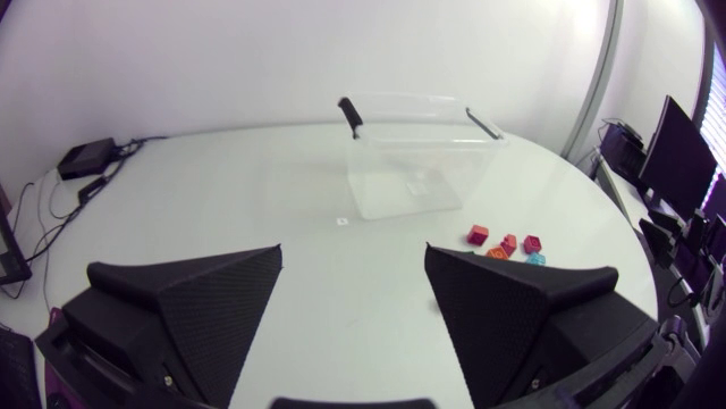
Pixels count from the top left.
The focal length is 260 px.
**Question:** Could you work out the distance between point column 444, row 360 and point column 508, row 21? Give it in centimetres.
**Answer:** 95.5

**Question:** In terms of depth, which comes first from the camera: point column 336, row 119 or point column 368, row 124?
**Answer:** point column 368, row 124

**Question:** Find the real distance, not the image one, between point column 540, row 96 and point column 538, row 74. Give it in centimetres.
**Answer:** 11.4

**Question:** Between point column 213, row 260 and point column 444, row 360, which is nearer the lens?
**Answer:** point column 213, row 260

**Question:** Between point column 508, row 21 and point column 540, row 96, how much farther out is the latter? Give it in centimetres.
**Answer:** 23.5

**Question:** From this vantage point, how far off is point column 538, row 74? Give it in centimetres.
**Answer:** 78.1

